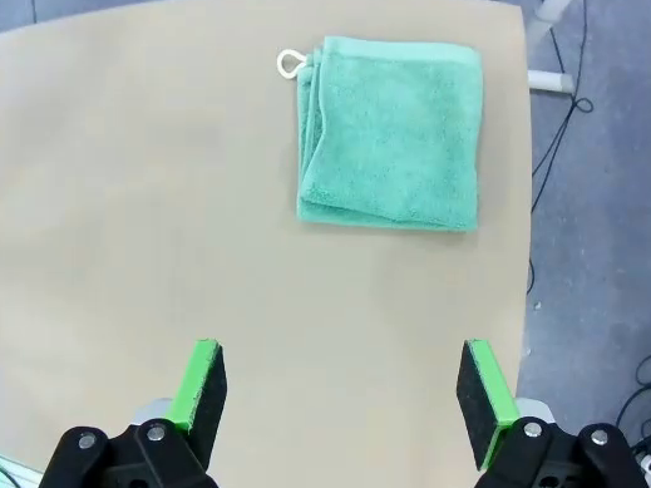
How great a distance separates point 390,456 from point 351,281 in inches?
7.46

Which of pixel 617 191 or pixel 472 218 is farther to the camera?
pixel 617 191

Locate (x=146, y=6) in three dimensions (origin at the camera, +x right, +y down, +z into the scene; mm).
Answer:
(-215, -281, 463)

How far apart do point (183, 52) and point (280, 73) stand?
116mm

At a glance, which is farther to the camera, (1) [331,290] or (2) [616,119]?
(2) [616,119]

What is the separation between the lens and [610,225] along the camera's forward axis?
126.2cm

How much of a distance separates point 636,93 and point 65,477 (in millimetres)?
1715

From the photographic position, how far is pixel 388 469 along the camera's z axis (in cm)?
43.7

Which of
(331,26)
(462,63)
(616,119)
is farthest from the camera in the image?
(616,119)

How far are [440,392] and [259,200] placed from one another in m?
0.266

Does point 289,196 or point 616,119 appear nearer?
point 289,196

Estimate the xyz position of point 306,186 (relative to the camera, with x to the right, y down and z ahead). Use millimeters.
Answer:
(-17, -53, 420)

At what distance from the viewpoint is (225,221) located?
1.481 ft

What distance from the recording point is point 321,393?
444 mm

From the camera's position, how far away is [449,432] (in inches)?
17.01

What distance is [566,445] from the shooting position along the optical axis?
0.297ft

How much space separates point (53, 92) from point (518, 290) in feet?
1.904

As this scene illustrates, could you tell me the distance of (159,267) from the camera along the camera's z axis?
18.02 inches

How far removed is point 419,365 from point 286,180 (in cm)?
22.6

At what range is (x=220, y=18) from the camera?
0.454 meters

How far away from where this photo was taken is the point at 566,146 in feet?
4.172

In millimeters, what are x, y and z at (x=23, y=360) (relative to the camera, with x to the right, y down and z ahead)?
(-383, 149, 476)

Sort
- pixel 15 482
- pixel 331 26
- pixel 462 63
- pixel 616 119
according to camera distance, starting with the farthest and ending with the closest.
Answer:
pixel 616 119 > pixel 15 482 > pixel 331 26 > pixel 462 63
